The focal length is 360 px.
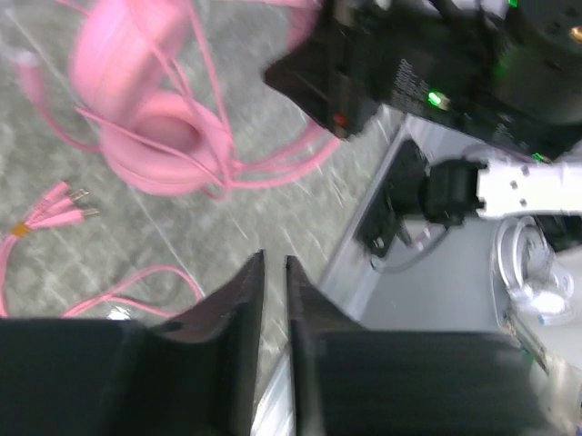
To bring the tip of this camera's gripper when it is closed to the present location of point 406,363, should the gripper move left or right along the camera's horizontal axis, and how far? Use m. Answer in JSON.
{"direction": "right", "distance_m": 0.016}

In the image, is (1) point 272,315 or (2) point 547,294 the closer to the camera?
(1) point 272,315

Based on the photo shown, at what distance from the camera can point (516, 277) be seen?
731 millimetres

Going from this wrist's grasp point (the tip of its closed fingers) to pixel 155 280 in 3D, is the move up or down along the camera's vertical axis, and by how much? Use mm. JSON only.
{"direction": "down", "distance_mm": 42}

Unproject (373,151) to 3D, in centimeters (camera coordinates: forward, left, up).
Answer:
(53.9, -12.6, 10.5)

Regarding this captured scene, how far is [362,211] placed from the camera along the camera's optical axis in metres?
0.521

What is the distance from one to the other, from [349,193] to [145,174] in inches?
11.96

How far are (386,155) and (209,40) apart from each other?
1.006ft

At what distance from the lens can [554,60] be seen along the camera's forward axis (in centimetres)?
11.4

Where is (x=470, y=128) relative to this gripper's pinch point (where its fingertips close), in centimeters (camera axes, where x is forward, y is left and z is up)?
(4.2, -10.4, 6.7)

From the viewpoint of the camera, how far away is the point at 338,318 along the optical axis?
8.1cm

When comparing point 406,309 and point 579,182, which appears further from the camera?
point 406,309

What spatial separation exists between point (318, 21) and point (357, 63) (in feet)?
0.130

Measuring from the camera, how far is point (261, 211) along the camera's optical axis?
0.427 meters

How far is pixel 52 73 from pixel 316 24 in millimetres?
240

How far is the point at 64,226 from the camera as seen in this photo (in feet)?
1.019

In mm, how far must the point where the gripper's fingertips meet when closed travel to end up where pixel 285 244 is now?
299

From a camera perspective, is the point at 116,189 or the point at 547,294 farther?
the point at 547,294

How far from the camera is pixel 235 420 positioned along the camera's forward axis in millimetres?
96

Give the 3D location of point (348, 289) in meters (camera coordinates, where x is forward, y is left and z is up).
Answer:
(0.511, -0.084, -0.099)

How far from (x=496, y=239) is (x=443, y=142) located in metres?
0.267

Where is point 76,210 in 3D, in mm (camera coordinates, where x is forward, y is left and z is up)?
(314, 189, 9)

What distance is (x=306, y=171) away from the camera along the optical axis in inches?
18.31

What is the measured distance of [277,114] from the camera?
438 mm

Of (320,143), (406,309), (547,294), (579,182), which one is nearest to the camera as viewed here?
(579,182)

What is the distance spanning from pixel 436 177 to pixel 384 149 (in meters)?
0.115

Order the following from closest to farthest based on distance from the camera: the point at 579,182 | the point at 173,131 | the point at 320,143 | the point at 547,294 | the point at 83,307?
the point at 173,131 < the point at 83,307 < the point at 579,182 < the point at 320,143 < the point at 547,294
